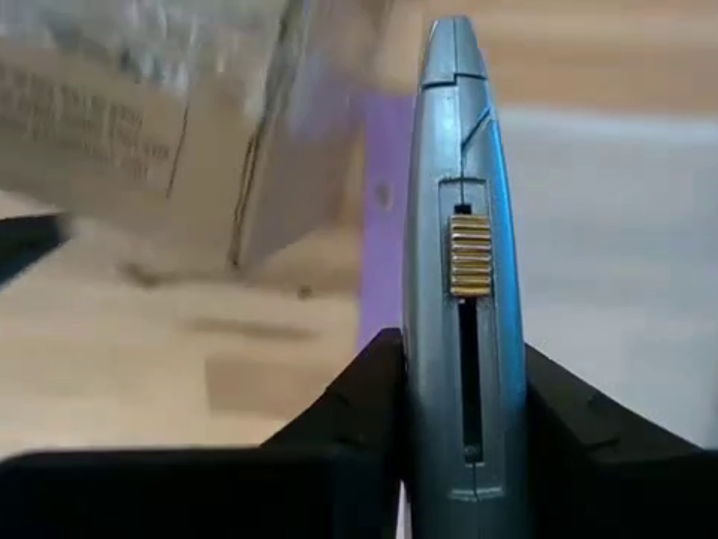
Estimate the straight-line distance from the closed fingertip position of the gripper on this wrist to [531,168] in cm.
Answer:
19.4

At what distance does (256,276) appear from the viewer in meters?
0.320

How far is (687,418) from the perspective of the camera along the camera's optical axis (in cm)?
28.8

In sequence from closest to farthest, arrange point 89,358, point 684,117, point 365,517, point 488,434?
point 365,517
point 488,434
point 684,117
point 89,358

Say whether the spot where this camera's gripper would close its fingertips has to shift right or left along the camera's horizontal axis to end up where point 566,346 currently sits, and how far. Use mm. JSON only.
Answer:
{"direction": "right", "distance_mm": 109}

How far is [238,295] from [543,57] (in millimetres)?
234

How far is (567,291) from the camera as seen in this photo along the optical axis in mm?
283

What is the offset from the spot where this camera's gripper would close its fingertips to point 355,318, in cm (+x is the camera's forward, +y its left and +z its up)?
(20.7, 2.2, -1.3)

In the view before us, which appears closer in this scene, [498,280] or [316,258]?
[498,280]

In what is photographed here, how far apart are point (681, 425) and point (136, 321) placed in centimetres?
36.6

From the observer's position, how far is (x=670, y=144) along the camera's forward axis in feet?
0.821

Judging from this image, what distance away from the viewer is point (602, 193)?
10.41 inches

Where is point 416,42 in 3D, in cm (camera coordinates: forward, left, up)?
(26.5, -3.2, 12.5)

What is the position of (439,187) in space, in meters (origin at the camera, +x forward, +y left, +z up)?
(0.081, -0.014, 0.014)

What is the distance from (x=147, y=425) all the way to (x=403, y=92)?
29.4cm

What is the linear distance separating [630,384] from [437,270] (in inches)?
10.82

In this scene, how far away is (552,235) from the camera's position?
0.276 meters

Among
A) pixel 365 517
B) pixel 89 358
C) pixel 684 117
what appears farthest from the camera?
pixel 89 358

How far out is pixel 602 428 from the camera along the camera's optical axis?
0.060m

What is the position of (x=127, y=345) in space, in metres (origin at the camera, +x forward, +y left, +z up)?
(0.351, 0.159, -0.052)

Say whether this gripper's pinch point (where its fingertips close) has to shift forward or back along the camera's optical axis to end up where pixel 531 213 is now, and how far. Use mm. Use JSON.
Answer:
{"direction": "forward", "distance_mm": 167}

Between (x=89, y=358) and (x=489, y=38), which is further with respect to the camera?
(x=89, y=358)

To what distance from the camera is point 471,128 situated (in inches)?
3.29

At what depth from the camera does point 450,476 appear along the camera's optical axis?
0.224 ft

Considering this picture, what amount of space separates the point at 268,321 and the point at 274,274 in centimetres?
3.3

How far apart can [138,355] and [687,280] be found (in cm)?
36.0

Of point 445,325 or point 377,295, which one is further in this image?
point 377,295
